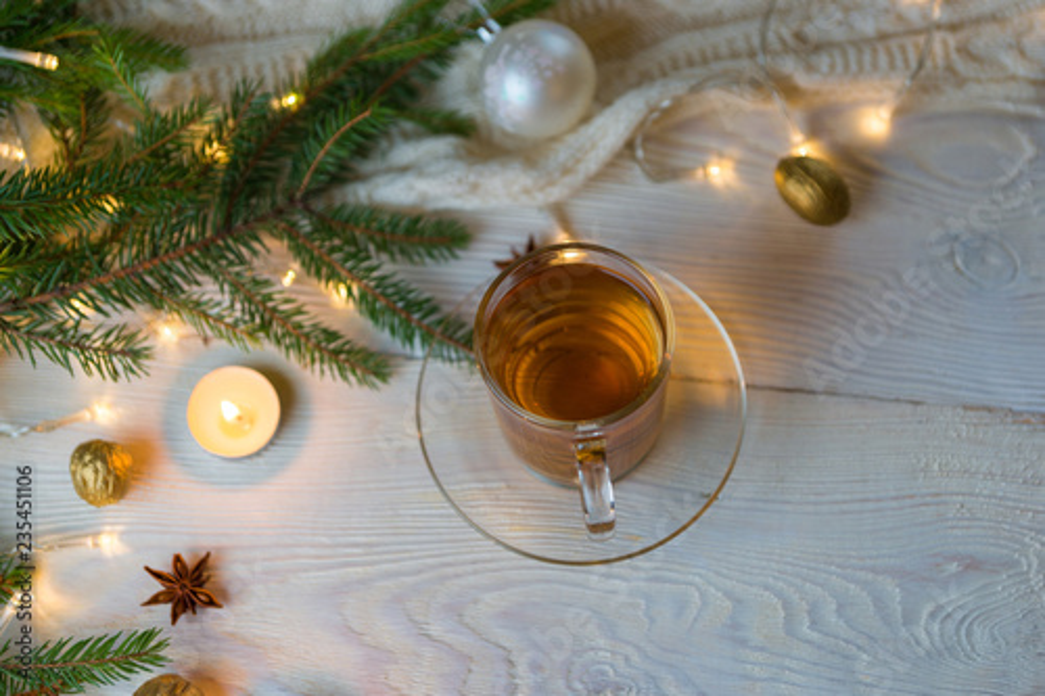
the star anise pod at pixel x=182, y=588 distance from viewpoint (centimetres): 46.7
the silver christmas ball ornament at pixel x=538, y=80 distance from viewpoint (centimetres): 49.4
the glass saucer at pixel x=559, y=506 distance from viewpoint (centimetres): 46.0
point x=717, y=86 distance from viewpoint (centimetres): 52.4
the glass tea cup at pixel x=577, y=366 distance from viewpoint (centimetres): 45.5
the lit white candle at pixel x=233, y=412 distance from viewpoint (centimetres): 47.7
